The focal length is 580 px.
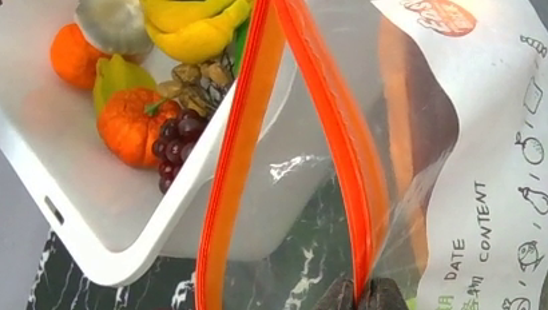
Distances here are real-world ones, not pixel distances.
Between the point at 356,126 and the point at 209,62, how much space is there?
44.5 cm

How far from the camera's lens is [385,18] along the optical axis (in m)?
0.166

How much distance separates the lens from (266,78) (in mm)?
183

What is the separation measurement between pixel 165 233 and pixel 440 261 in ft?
0.837

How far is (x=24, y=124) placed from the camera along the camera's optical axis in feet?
1.746

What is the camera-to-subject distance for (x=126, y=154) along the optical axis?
1.837ft

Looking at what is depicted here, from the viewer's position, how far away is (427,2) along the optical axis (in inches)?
6.81

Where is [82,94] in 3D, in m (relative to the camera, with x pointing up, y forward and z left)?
(0.059, 0.655, 0.191)

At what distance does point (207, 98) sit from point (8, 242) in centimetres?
35.2

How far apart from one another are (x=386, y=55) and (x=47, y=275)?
2.128 ft

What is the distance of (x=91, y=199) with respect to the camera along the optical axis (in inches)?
18.23

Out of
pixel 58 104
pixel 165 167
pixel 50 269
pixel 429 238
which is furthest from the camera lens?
pixel 50 269

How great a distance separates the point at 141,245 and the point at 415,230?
269 mm

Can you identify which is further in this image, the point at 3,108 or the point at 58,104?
the point at 58,104

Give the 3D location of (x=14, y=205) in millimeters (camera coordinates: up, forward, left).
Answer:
(-62, 744, 297)

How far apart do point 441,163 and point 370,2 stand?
5.5 cm

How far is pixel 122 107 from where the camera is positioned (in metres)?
0.578

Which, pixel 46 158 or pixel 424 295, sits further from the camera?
pixel 46 158

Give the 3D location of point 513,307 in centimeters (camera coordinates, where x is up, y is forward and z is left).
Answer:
(-4.1, 14.5, -6.5)

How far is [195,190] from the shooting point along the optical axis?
371 millimetres

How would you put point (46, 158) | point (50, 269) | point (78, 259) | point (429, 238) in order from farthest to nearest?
point (50, 269), point (46, 158), point (78, 259), point (429, 238)

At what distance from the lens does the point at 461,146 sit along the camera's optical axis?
0.472 ft
